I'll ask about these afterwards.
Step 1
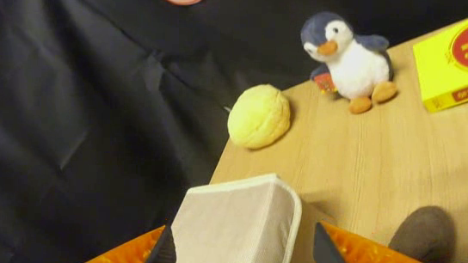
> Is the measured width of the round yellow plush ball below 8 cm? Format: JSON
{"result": false}
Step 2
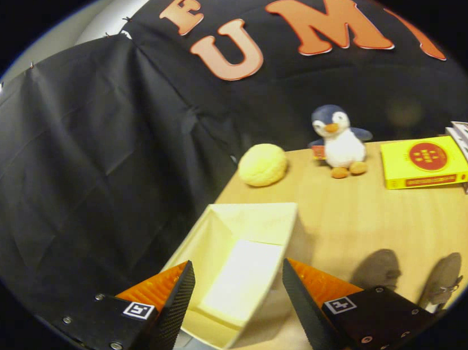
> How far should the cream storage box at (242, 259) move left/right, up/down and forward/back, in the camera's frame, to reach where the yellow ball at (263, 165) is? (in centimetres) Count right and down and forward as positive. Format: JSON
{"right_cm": 6.7, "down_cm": -27.5, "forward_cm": 15.2}
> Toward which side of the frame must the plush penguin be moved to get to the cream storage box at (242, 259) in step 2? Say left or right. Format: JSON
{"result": "left"}
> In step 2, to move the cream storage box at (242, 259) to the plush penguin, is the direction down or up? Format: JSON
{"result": "up"}
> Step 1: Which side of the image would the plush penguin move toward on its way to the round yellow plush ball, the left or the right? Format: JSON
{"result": "left"}
